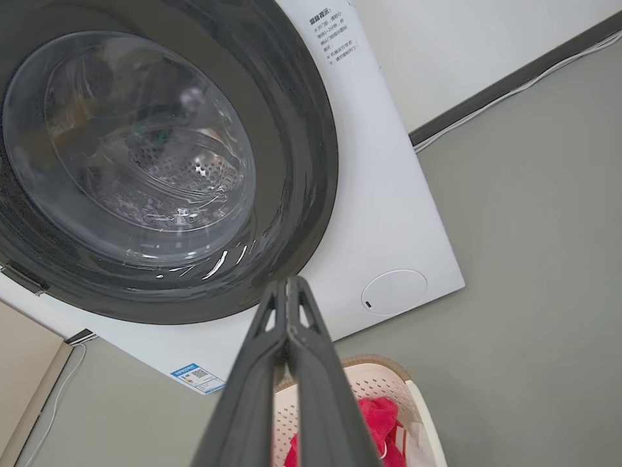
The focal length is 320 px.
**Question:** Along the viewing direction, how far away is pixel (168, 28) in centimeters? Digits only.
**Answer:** 31.1

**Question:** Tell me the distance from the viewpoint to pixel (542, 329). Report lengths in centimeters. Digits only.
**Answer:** 48.2

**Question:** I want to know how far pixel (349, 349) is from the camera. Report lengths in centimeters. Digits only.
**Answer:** 61.6

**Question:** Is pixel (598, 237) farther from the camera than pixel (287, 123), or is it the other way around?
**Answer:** pixel (598, 237)

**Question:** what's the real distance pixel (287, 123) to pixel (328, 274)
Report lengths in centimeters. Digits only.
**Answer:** 25.0

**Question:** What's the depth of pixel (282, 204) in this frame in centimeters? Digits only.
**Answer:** 43.0

